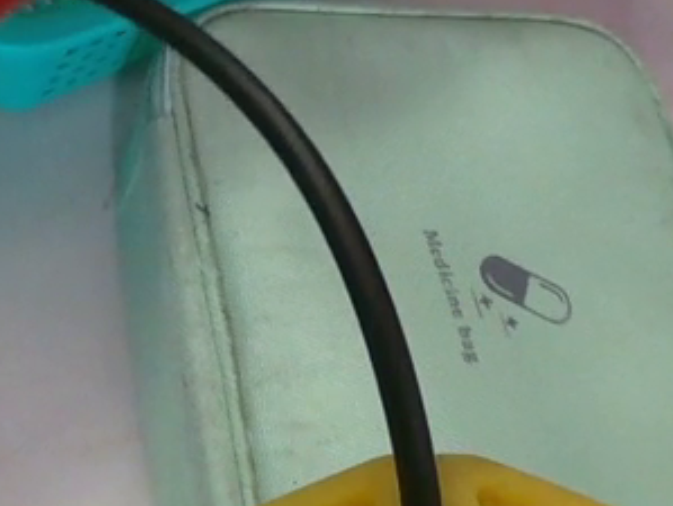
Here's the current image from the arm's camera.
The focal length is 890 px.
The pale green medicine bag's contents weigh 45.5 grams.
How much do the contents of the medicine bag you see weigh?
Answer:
The contents of the medicine bag weigh 45.5 grams.
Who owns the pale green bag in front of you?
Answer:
I can't tell who owns the bag from this photo.
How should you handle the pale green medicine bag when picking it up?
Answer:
Grip it gently but securely and keep it steady, since there may be medicines inside that could be crushed or spilled.
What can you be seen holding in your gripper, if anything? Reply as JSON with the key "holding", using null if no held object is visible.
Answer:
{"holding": null}
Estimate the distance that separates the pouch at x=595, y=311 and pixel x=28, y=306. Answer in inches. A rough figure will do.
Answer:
8
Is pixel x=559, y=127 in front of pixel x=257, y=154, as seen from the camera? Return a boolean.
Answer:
False
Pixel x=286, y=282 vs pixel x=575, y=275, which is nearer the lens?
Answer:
pixel x=286, y=282
